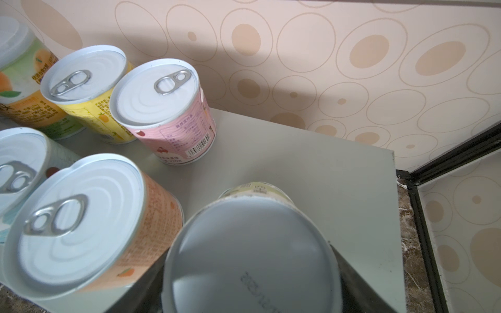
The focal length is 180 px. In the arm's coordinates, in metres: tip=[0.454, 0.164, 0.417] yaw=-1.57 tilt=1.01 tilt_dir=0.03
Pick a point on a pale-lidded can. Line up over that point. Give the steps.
Pale-lidded can: at (79, 83)
Spot straight below the gripper: (248, 254)
Error right in the picture ≈ -0.154 m
Error up in the picture ≈ 0.130 m
Picture right, in the arm's axes = (cos(yaw), sin(yaw)) = (cos(-1.57), sin(-1.57)) = (0.001, -1.000)
Picture up, in the arm's axes = (-sin(yaw), cos(yaw)) = (1.000, 0.001)
Move = error right * picture right + error up * picture up = -0.154 * (0.001, -1.000) + 0.130 * (1.000, 0.001) = (0.130, 0.154) m
Goal = tip + move = (0.454, 0.164) + (0.130, 0.154) = (0.584, 0.318) m
Distance to move = sqrt(0.130^2 + 0.154^2) = 0.202 m
Lined up before moving (within 0.02 m)? 0.202 >= 0.02, so no
